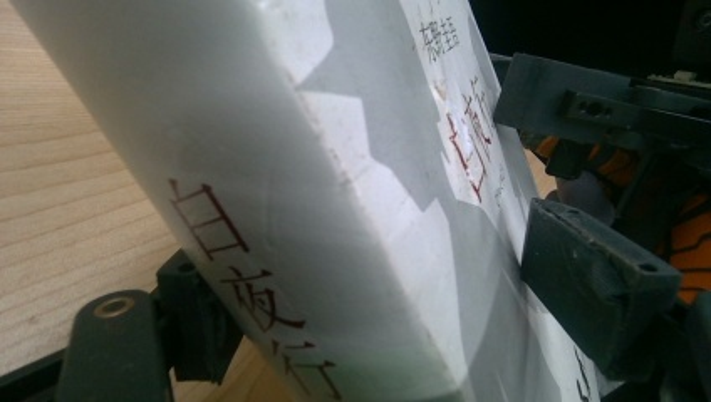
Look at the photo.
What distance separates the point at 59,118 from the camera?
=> It's roughly 14.9 centimeters from the lens.
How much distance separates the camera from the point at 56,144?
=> Approximately 14.2 centimeters.
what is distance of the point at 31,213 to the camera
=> I'd estimate 12.3 centimeters.
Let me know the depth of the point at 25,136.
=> I'd estimate 13.7 centimeters.
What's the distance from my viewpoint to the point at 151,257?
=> Roughly 13.6 centimeters from the viewpoint.
